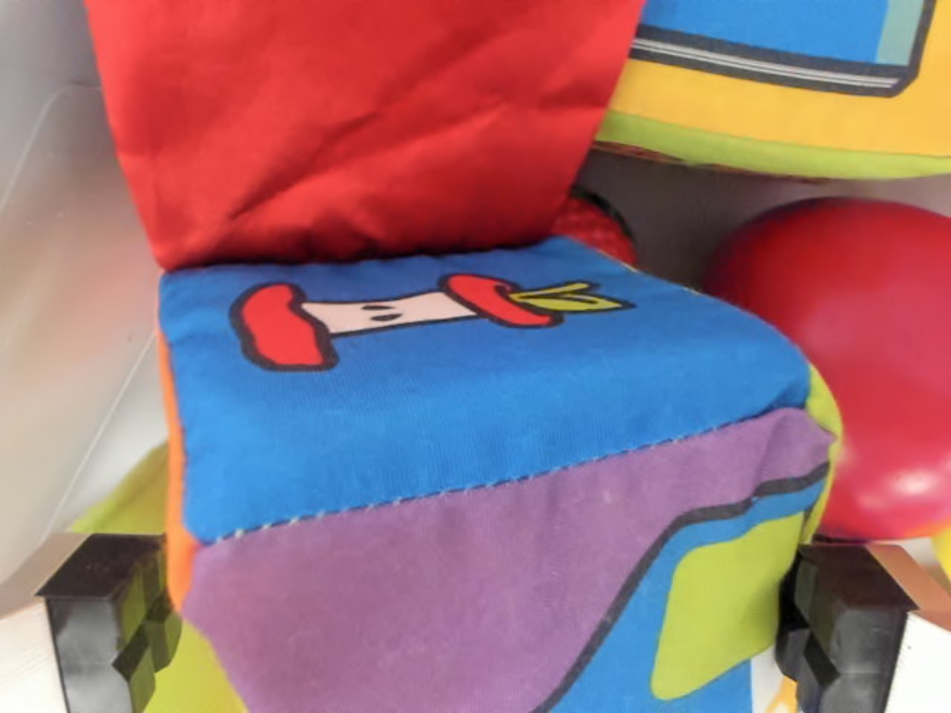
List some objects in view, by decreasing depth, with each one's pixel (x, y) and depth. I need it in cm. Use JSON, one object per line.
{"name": "red plastic ball", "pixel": [862, 287], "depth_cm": 15.1}
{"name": "yellow fabric toy", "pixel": [804, 88], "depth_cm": 11.7}

